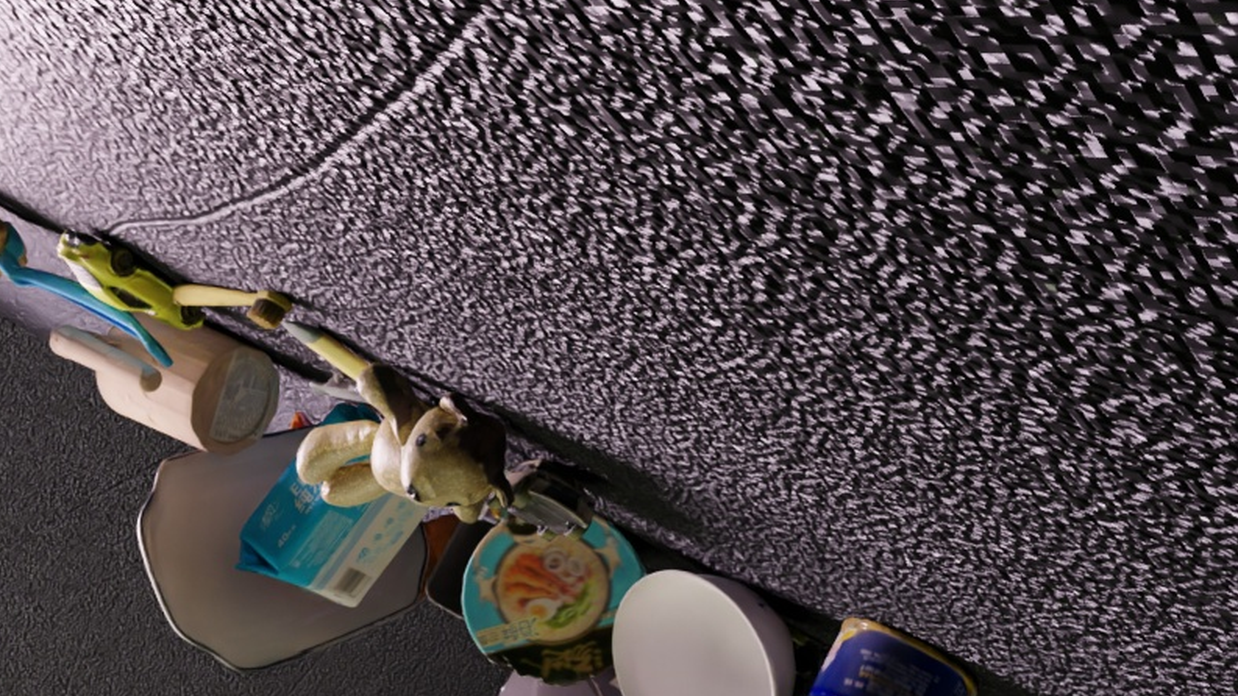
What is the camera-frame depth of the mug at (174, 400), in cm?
98.4
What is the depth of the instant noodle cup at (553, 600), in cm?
91.3
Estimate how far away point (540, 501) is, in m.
0.740
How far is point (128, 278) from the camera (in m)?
0.876
